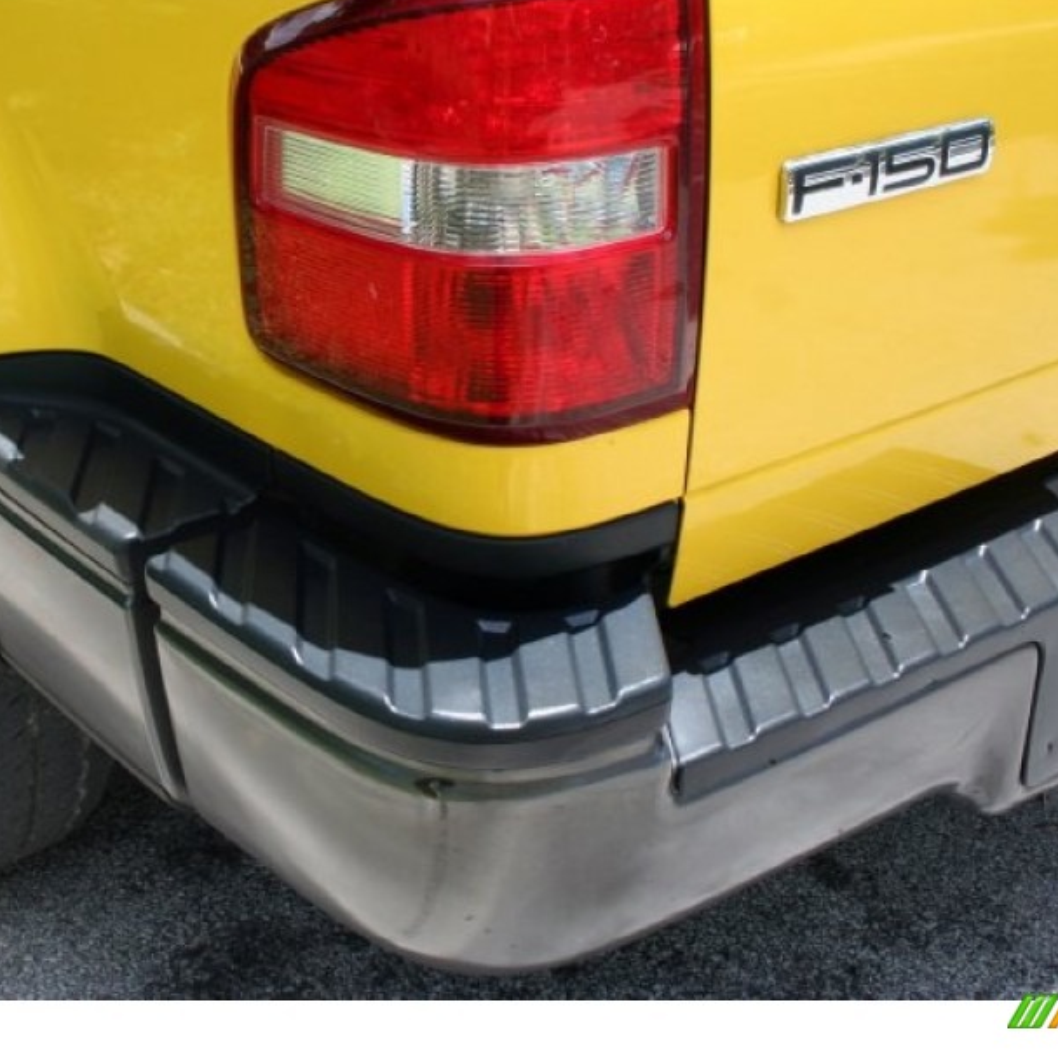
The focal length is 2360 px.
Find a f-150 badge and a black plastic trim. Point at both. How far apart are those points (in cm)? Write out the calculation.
F-150 badge: pixel (884, 169), depth ≈ 166.1 cm
Black plastic trim: pixel (304, 572), depth ≈ 171.9 cm
Offset across the image ≈ 50.0 cm
Depth offset = 171.9 - 166.1 = 5.8 cm
Total distance = √(offset across the image² + depth offset²) = √(50.0² + 5.8²) = 50.3 cm
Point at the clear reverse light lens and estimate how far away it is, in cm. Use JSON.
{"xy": [471, 196], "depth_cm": 159.0}
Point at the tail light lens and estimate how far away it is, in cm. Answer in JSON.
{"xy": [485, 192], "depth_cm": 158.7}
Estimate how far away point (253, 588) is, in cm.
170.6
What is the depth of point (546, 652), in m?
1.641
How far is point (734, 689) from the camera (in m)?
1.722
